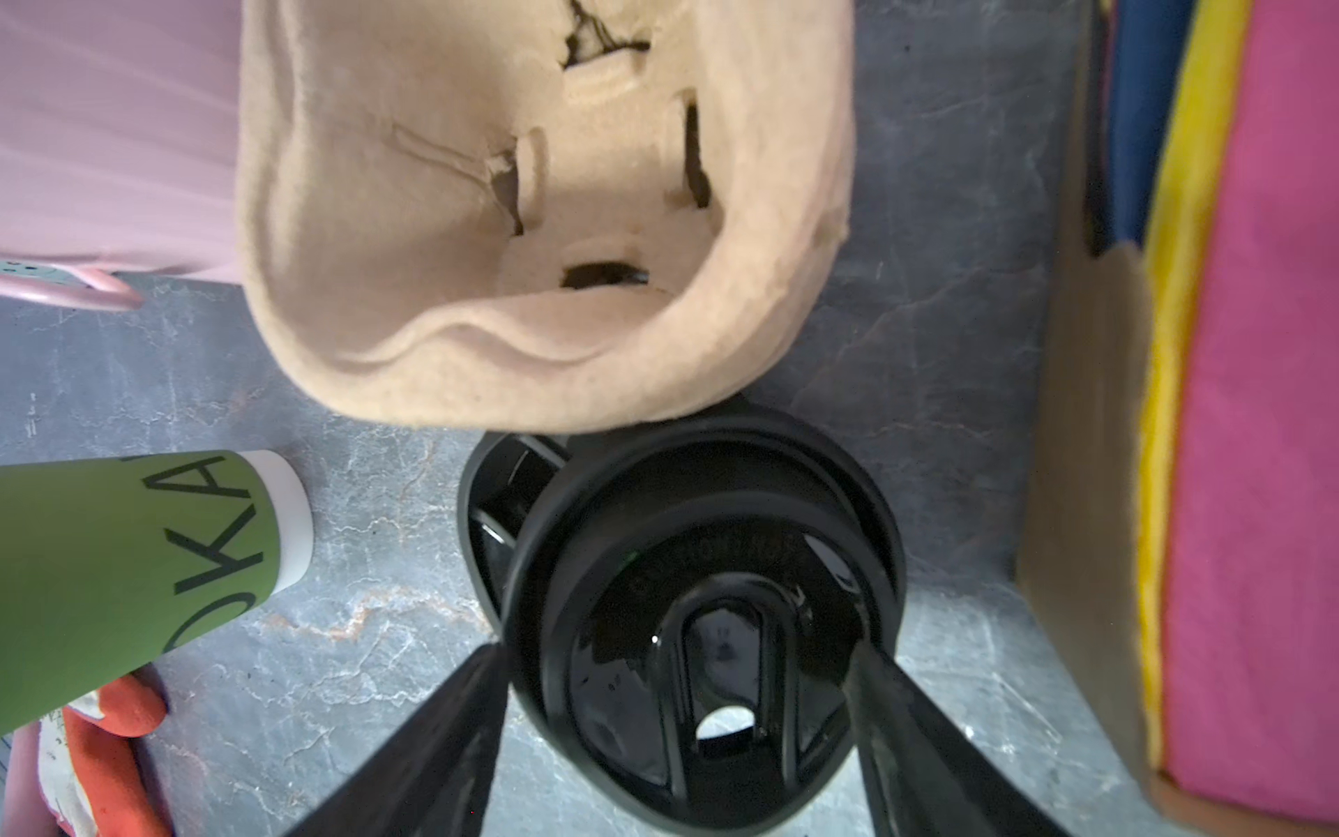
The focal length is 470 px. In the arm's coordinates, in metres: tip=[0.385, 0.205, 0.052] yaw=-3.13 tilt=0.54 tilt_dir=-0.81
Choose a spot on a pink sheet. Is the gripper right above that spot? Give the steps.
Pink sheet: at (118, 77)
Where the gripper would land: (730, 590)
Offset right in the image ~ -0.099 m
Offset up in the image ~ 0.108 m
Image right, in the arm's axes = (cos(yaw), sin(yaw)) = (cos(-3.13), sin(-3.13)) = (-1.000, -0.012)
Image up, in the arm's axes = (-sin(yaw), cos(yaw)) = (0.012, -1.000)
Move = offset right * image right + offset up * image up = -0.099 * (-1.000, -0.012) + 0.108 * (0.012, -1.000) = (0.100, -0.107) m
Goal = tip + move = (0.385, 0.205) + (0.100, -0.107) = (0.485, 0.098) m
Length of the move = sqrt(0.100**2 + (-0.107)**2) = 0.146 m
Lined up (within 0.02 m)? 0.146 >= 0.02, so no
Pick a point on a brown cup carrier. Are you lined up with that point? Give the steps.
Brown cup carrier: at (546, 193)
Where the gripper would land: (730, 590)
Offset right in the image ~ -0.036 m
Offset up in the image ~ 0.094 m
Image right, in the arm's axes = (cos(yaw), sin(yaw)) = (cos(-3.13), sin(-3.13)) = (-1.000, -0.012)
Image up, in the arm's axes = (-sin(yaw), cos(yaw)) = (0.012, -1.000)
Move = offset right * image right + offset up * image up = -0.036 * (-1.000, -0.012) + 0.094 * (0.012, -1.000) = (0.037, -0.094) m
Goal = tip + move = (0.385, 0.205) + (0.037, -0.094) = (0.422, 0.111) m
Length of the move = sqrt(0.037**2 + (-0.094)**2) = 0.101 m
Lined up (within 0.02 m)? 0.101 >= 0.02, so no
